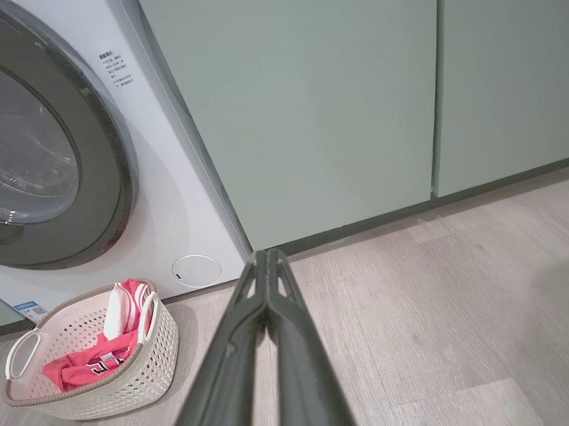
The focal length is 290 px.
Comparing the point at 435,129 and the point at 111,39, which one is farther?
the point at 435,129

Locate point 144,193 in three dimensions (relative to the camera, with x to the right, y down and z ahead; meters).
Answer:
(-0.271, -0.037, 0.550)

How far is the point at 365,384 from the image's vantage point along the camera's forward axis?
0.48 metres

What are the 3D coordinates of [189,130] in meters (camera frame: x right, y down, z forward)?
(-0.169, -0.146, 0.521)

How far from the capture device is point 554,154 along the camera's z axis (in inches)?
25.96

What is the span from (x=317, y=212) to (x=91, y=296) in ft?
1.82

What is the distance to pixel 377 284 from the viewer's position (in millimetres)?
641

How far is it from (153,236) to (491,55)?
71.6 cm

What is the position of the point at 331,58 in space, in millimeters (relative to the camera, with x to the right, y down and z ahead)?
(74, -246, 489)

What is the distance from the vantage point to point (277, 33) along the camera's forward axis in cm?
45.8

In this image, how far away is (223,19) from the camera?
0.44 meters

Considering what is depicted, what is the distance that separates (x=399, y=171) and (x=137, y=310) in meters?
0.66

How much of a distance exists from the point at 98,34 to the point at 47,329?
618 mm

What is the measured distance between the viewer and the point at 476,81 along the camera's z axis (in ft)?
1.79

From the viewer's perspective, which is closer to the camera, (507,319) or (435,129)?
(507,319)

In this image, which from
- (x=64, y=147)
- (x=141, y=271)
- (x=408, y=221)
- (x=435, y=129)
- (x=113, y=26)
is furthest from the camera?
(x=408, y=221)

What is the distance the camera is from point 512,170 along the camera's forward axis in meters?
0.67

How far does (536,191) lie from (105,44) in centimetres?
95.4

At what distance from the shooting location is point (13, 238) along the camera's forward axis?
0.54 metres

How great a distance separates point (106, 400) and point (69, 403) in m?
0.06

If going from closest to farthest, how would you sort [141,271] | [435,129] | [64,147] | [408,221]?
1. [64,147]
2. [435,129]
3. [141,271]
4. [408,221]

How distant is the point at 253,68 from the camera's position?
0.48 meters

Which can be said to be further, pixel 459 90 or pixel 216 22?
pixel 459 90
